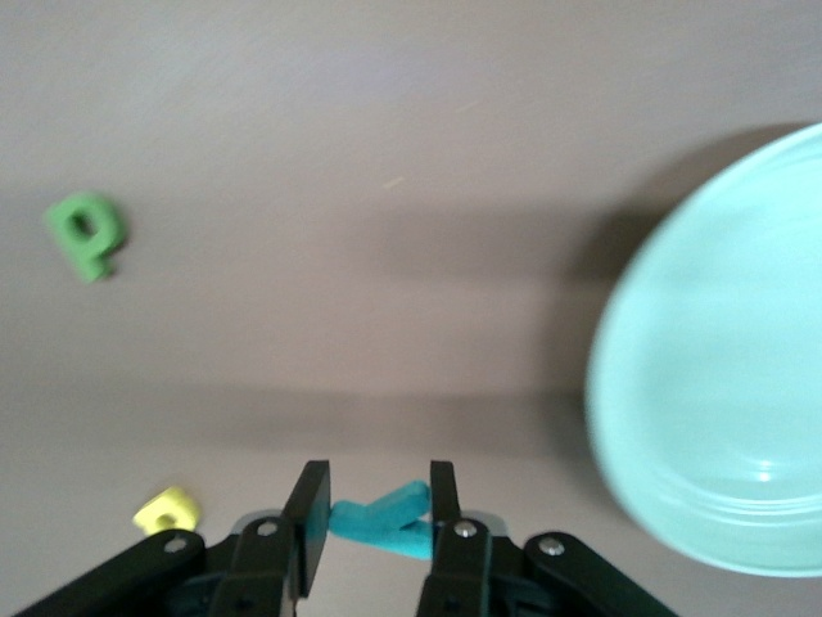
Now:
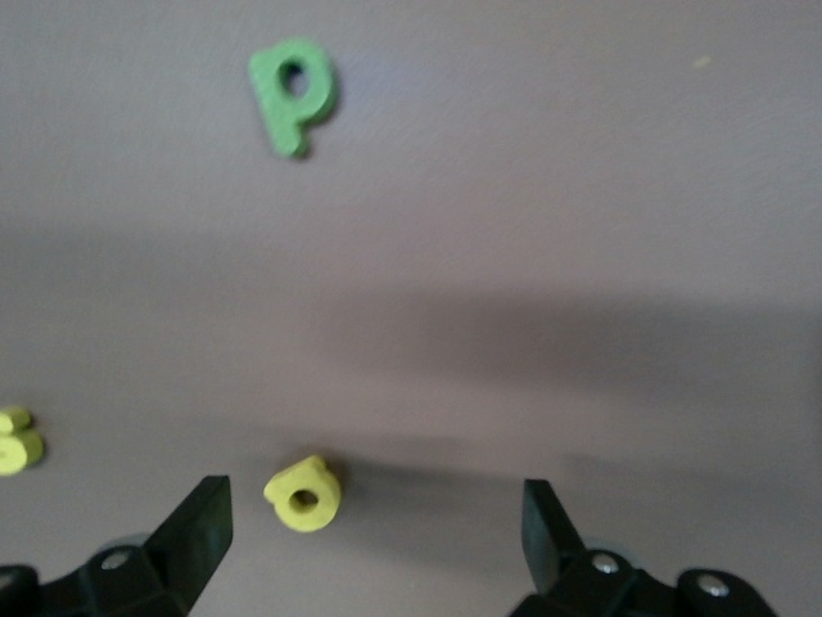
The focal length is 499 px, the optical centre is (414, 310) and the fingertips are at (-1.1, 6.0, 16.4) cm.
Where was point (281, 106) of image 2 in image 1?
[78, 247]
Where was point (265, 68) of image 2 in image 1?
[54, 224]
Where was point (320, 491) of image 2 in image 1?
[178, 513]
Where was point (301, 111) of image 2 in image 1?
[95, 248]
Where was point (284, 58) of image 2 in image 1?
[70, 212]
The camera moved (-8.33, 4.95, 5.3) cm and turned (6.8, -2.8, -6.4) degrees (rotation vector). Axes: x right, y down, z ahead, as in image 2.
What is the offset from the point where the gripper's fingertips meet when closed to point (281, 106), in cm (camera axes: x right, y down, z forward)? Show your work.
Same point in image 1: (78, 247)
Lens distortion: small
Corrected for the turn = (78, 247) rotated by (-6.8, 2.8, 6.4) degrees = (121, 273)
Disparity in y = 273 - 106 = 167 px
Pixels from centre = 273 - 310 = -37 px
Depth = (focal length * move down - pixels from centre * move ahead) / disparity = (499 * 4.95 - (-37) * 5.3) / 167 = (2470.05 - (-196.1)) / 167 = 2666.15 / 167 = 16.0 cm
Right of the camera = (x - centre x) * depth / focal length = (281 - 414) * 16.0 / 499 = -4.3 cm
Down from the camera = (y - centre y) * depth / focal length = (106 - 310) * 16.0 / 499 = -6.5 cm
Offset = (right, down, depth) - fingertips = (-4.3, -6.5, 16.0) - (-1.1, 6.0, 16.4) = (-3.2, -12.5, -0.4) cm
Would the fingertips close on that exact spot? no
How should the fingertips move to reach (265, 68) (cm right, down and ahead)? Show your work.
Same point in image 1: (54, 224)
Lens distortion: small
Corrected for the turn = (54, 224) rotated by (-6.8, 2.8, 6.4) degrees = (103, 250)
Disparity in y = 250 - 68 = 182 px
Pixels from centre = 250 - 310 = -60 px
Depth = (focal length * move down - pixels from centre * move ahead) / disparity = (499 * 4.95 - (-60) * 5.3) / 182 = (2470.05 - (-318)) / 182 = 2788.05 / 182 = 15.3 cm
Right of the camera = (x - centre x) * depth / focal length = (265 - 414) * 15.3 / 499 = -4.6 cm
Down from the camera = (y - centre y) * depth / focal length = (68 - 310) * 15.3 / 499 = -7.4 cm
Offset = (right, down, depth) - fingertips = (-4.6, -7.4, 15.3) - (-1.1, 6.0, 16.4) = (-3.5, -13.4, -1.1) cm
Would the fingertips close on that exact spot? no
